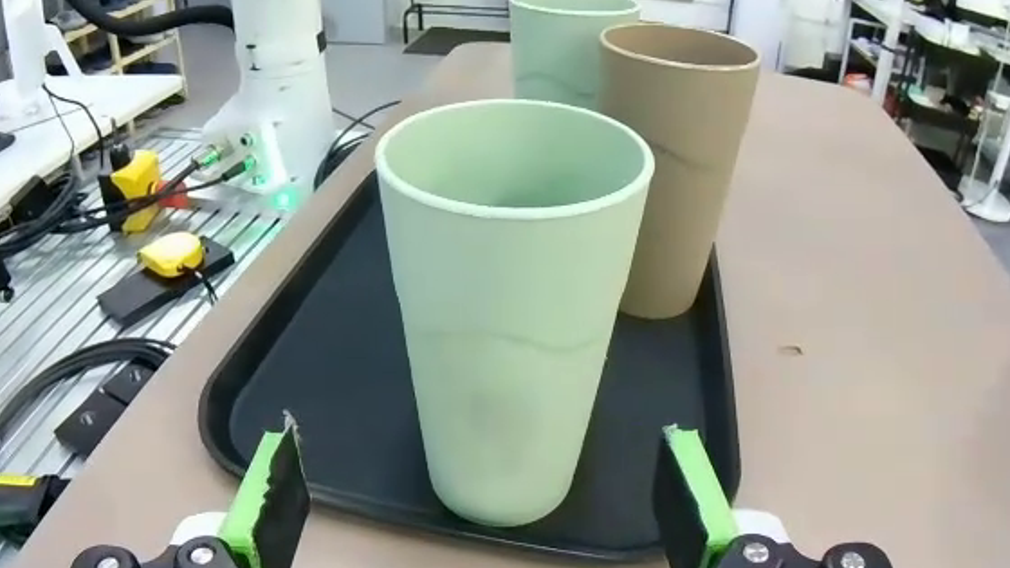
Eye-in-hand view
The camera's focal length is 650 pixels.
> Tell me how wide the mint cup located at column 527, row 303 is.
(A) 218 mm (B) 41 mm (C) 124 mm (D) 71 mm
D
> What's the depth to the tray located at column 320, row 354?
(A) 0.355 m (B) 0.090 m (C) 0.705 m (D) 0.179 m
A
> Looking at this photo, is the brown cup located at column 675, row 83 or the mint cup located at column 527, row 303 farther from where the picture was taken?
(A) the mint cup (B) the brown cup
B
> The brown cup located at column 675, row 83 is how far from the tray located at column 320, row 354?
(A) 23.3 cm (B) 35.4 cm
A
